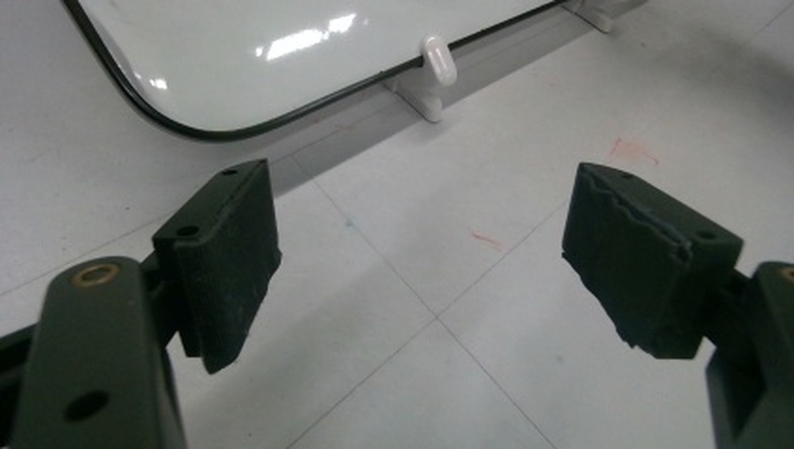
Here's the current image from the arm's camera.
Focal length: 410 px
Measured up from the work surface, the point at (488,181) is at 0.0 cm.
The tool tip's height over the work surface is 5.2 cm.
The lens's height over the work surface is 13.8 cm.
